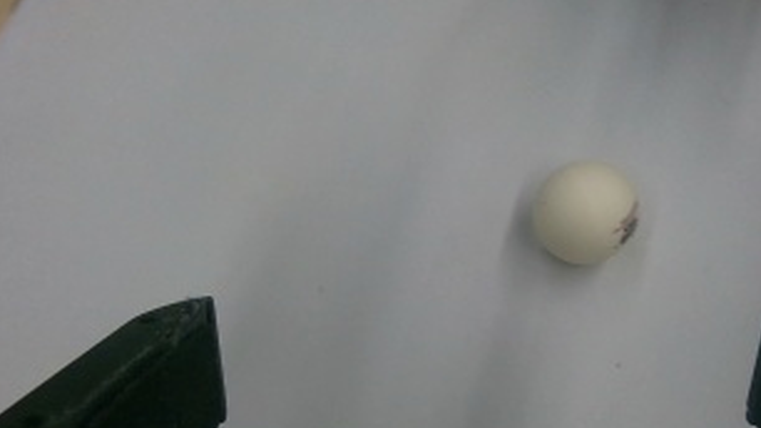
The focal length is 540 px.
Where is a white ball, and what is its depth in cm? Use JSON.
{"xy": [585, 207], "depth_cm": 19.7}
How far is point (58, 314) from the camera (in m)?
0.252
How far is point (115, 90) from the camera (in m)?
0.295
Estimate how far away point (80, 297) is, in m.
0.254
